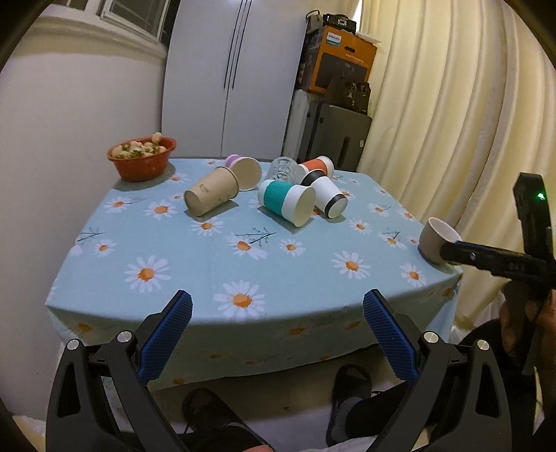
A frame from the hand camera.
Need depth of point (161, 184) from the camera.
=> 43.1 cm
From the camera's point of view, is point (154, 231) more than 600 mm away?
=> no
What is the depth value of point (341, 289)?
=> 28.8 cm
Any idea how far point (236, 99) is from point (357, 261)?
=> 155.0 cm
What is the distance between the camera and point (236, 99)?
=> 138.4 cm
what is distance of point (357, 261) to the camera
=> 34.4 cm
